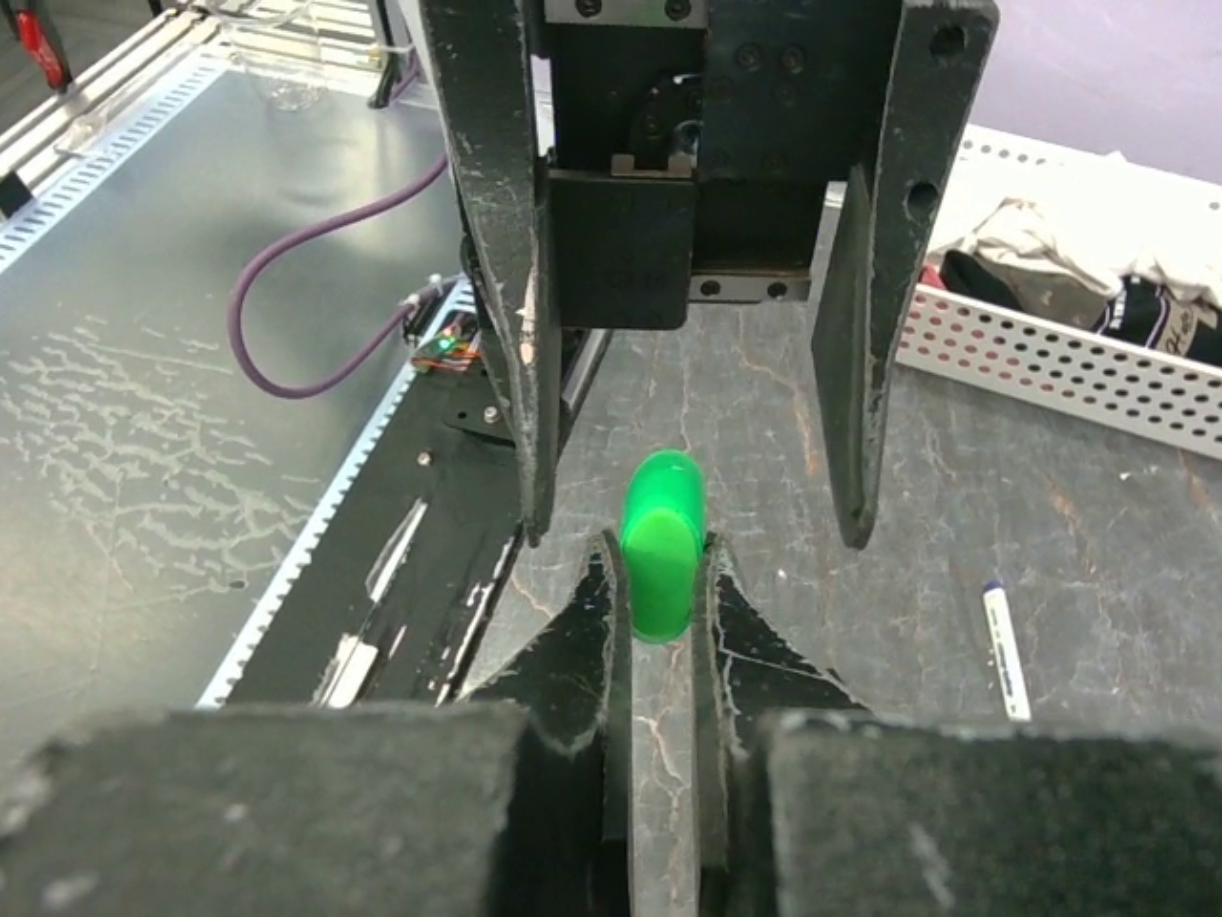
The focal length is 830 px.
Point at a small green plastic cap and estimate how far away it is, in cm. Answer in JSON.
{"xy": [661, 530], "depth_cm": 13.8}
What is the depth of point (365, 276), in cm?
64.7
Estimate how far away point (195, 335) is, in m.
0.603
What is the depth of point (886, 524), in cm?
53.6
